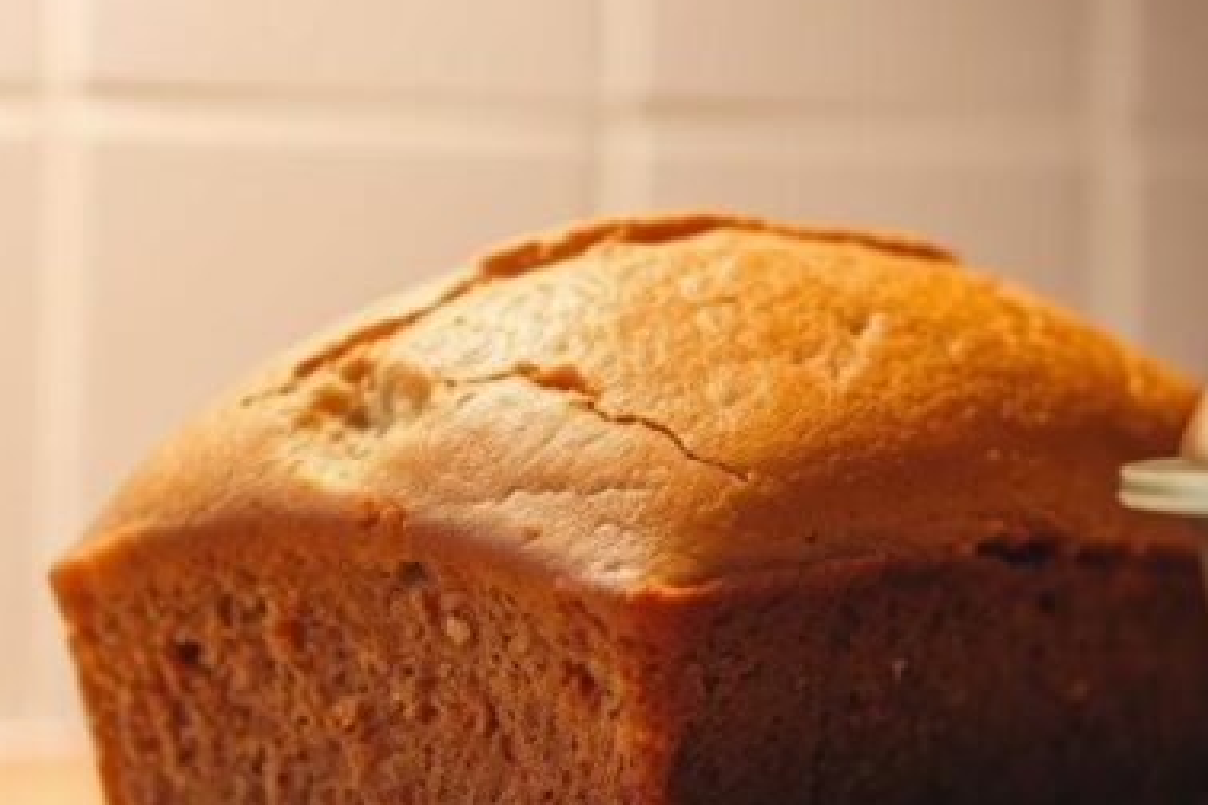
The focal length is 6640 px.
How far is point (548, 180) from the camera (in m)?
1.27
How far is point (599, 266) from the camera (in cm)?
95.1
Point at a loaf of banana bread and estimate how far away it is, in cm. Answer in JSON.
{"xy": [653, 589], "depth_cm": 89.3}
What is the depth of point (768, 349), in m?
0.94
